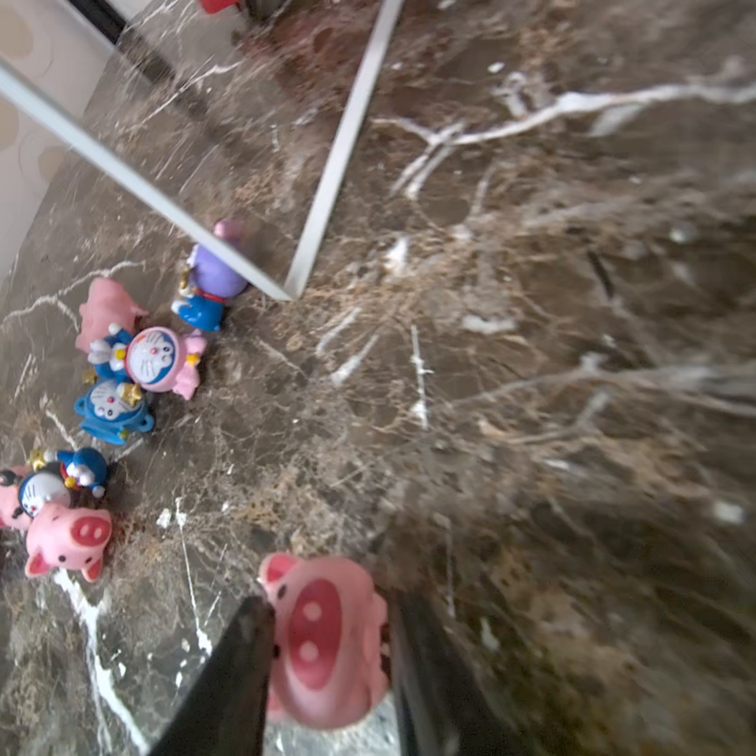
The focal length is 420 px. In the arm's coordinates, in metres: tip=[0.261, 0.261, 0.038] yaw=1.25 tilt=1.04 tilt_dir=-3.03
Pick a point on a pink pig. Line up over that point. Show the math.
Pink pig: pixel (68, 533)
Going straight down, the gripper lands at: (336, 615)
Offset right in the image ~ -0.151 m
Offset up in the image ~ 0.024 m
Image right, in the arm's axes = (cos(yaw), sin(yaw)) = (cos(1.25), sin(1.25)) = (0.315, 0.949)
Image up, in the arm's axes = (-sin(yaw), cos(yaw)) = (-0.949, 0.315)
Move = offset right * image right + offset up * image up = -0.151 * (0.315, 0.949) + 0.024 * (-0.949, 0.315) = (-0.070, -0.136) m
New position = tip + move = (0.261, 0.261) + (-0.070, -0.136) = (0.191, 0.125) m
Distance to move = sqrt((-0.070)**2 + (-0.136)**2) = 0.153 m
Lined up to begin with (within 0.02 m)? 0.153 >= 0.02, so no
